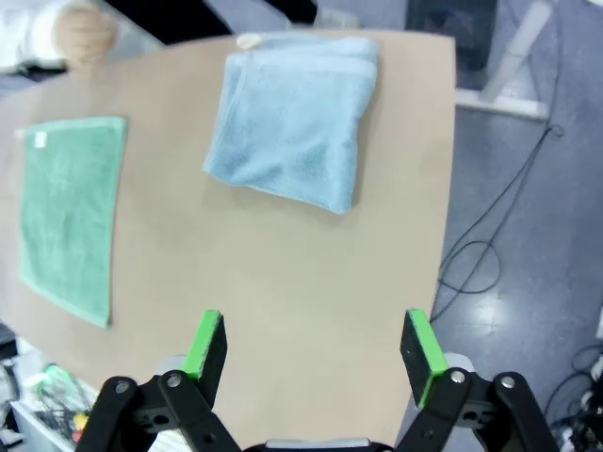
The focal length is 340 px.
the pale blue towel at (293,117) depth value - 0.362 metres
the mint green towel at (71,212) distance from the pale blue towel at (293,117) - 0.430 metres
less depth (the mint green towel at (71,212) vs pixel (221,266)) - Pixel (221,266)
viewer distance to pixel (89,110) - 0.483 metres
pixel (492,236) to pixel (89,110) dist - 1.255 metres
